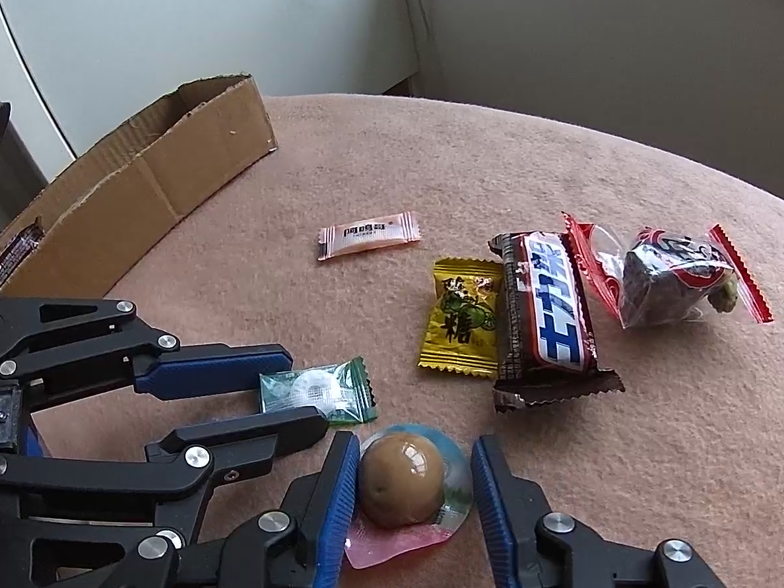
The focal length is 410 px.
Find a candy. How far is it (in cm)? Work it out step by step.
Location: (323, 391)
Edge pixels: (261, 408), (371, 389)
Span in pixels = sqrt((371 - 261)^2 + (408 - 389)^2) = 112 px
Real span: about 4.1 cm
Distance = focal length * real span / span in pixels = 410 * 4.1 / 112 = 15.0 cm
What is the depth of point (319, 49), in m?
0.483
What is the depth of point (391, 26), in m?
0.567
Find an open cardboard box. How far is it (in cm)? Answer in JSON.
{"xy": [158, 156], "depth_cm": 20.0}
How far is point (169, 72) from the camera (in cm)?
32.3
